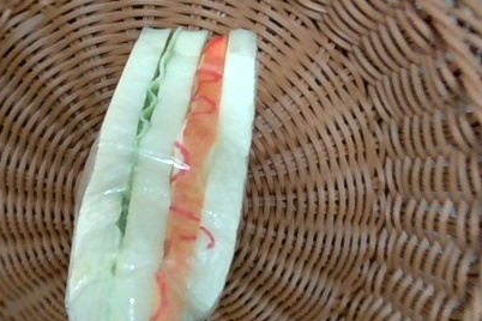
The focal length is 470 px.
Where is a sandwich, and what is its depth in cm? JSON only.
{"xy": [158, 235], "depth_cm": 14.1}
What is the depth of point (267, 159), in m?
0.221
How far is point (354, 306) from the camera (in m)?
0.232
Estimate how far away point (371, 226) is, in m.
0.226
